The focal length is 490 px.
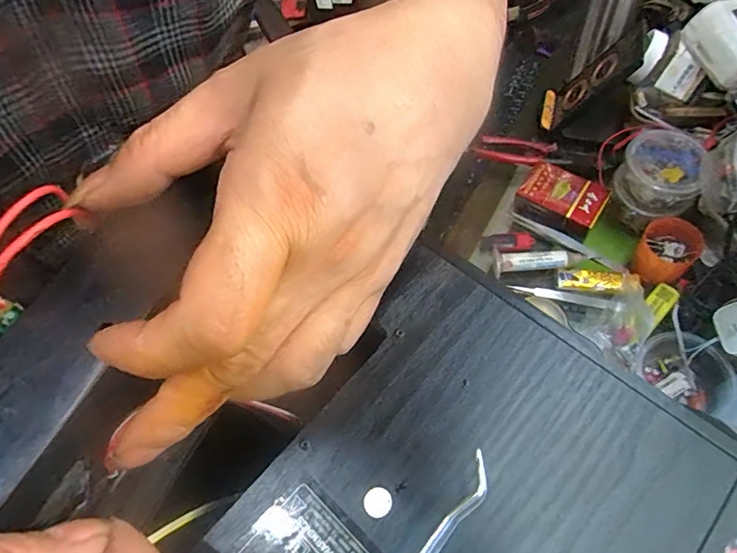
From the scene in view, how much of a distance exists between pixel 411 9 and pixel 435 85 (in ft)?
0.104

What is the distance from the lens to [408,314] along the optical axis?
0.714 feet

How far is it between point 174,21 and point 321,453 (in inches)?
8.37

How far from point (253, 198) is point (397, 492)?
118 mm

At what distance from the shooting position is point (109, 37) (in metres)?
0.240

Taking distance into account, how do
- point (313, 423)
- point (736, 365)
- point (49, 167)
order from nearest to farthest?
point (313, 423)
point (49, 167)
point (736, 365)

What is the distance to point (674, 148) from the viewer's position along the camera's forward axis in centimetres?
47.3

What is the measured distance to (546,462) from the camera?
179 mm

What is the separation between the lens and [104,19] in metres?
0.233

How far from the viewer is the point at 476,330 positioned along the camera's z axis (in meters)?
0.210

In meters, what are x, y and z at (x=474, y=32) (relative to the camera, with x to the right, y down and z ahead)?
(0.043, -0.098, 0.196)

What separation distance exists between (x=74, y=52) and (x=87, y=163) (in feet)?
0.208

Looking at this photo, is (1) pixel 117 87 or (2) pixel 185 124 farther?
(1) pixel 117 87

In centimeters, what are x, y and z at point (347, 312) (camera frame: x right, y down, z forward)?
(-0.7, 1.3, 17.5)

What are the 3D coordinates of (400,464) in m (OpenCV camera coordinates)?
(0.012, 0.072, 0.188)

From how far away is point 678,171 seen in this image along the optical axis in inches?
18.18

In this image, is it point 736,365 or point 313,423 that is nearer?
point 313,423

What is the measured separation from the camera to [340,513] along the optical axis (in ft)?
0.598

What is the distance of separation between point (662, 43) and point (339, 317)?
0.542m

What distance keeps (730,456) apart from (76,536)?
217mm

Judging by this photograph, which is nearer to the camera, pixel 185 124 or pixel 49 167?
pixel 185 124

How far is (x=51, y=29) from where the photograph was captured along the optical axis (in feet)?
0.744

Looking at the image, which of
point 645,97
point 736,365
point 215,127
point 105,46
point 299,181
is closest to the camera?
point 299,181
